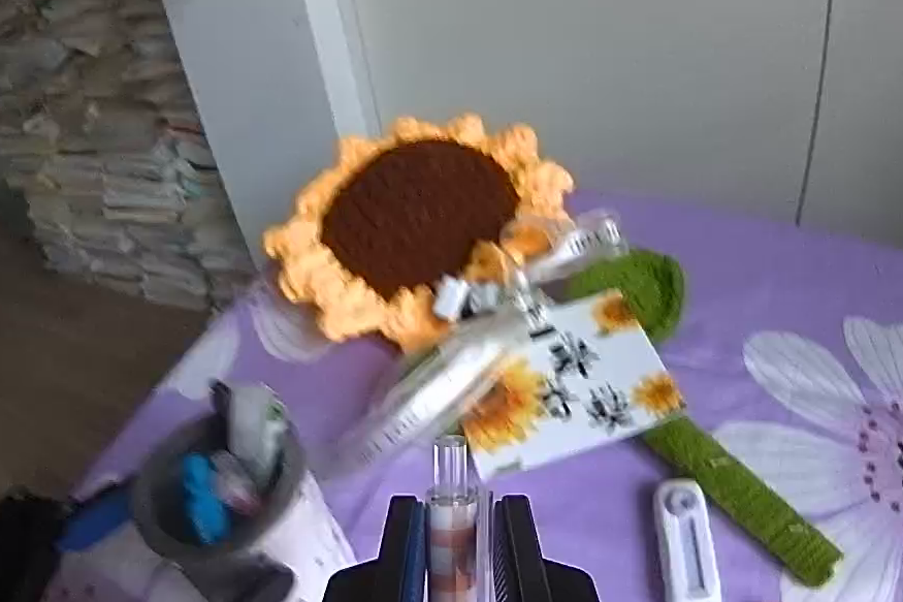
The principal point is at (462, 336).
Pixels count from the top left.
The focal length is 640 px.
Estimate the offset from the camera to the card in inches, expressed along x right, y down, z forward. (2.7, 0.6, 12.4)
